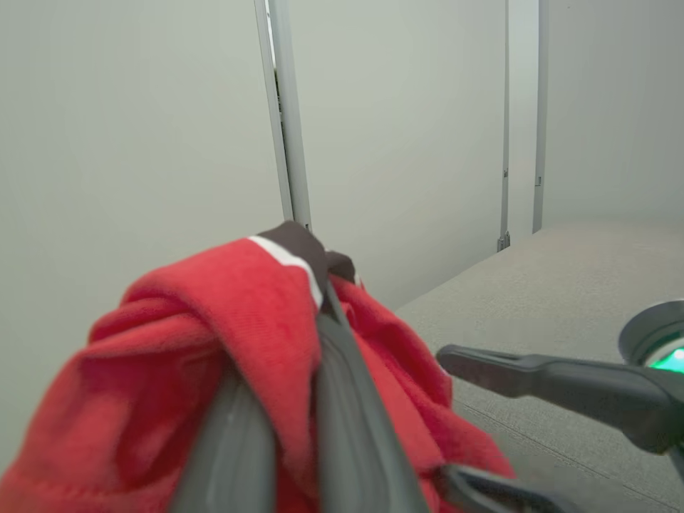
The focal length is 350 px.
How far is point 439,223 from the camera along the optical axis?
121.0cm

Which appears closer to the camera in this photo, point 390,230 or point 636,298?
point 636,298

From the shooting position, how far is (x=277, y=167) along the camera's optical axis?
2.411 feet

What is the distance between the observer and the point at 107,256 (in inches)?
21.02

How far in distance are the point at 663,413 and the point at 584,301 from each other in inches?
24.32

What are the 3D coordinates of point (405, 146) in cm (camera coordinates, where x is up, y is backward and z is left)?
(31.2, -100.1, -18.0)

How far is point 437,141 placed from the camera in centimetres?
110.0

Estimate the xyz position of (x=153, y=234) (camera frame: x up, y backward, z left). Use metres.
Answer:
(0.039, -0.580, 0.328)

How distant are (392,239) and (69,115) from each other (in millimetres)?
827

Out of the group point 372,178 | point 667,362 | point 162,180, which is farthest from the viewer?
point 372,178

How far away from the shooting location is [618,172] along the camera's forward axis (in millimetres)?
1044

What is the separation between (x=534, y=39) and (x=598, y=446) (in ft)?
3.730

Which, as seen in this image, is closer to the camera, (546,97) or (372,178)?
(372,178)

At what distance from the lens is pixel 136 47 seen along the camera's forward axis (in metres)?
0.503

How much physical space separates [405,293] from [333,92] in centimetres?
65.5

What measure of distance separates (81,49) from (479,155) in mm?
1198

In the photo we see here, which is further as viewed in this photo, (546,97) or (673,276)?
(546,97)

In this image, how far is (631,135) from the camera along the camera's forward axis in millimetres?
993

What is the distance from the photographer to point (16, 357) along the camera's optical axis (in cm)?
46.8

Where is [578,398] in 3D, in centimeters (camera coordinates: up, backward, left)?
(-4.6, -12.0, -7.6)

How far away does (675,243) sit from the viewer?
84.5 centimetres

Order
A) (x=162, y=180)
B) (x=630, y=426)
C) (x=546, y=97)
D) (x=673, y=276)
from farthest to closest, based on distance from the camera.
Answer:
(x=546, y=97) > (x=673, y=276) > (x=162, y=180) > (x=630, y=426)

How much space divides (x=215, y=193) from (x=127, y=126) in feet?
0.609
